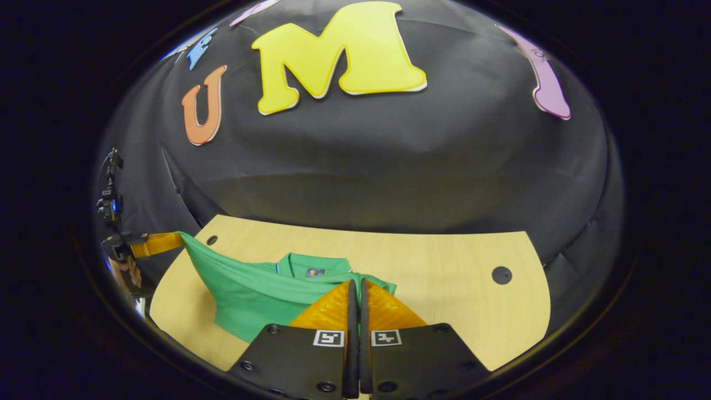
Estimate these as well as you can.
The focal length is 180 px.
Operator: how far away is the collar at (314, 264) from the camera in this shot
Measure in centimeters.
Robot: 37.0 centimeters
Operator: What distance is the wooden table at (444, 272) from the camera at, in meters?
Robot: 0.309 meters
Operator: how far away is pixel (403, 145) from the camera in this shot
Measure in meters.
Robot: 0.289 meters
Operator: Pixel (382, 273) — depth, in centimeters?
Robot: 33.8 centimeters
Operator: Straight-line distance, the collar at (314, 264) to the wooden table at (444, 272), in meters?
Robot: 0.282 meters
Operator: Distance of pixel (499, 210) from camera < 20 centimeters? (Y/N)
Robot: N
